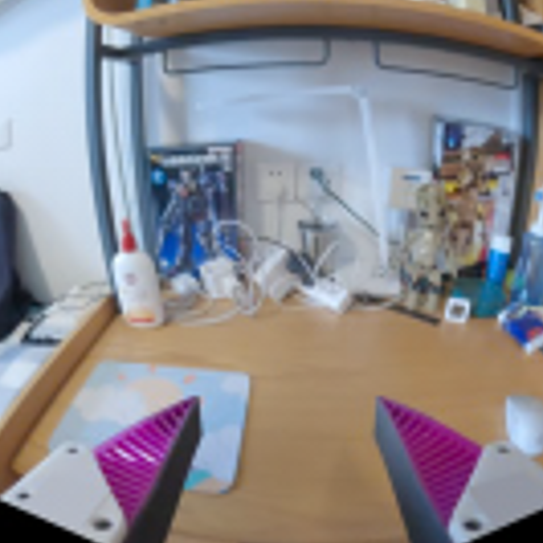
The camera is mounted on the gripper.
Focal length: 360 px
I need to know which of pixel 2,340 and pixel 349,30 is farther from the camera. Answer in JSON.
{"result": "pixel 2,340"}

how far away is pixel 295,393 from pixel 291,140
Measure in meters. No need to be exact. Answer in JSON.
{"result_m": 0.51}

How far is pixel 22,487 from me, looking through this camera in meters? No need to be exact. Answer in JSON.
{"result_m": 0.07}

what depth is pixel 291,140 at
Measure in meters. No need to be exact. Answer in JSON.
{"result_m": 0.72}

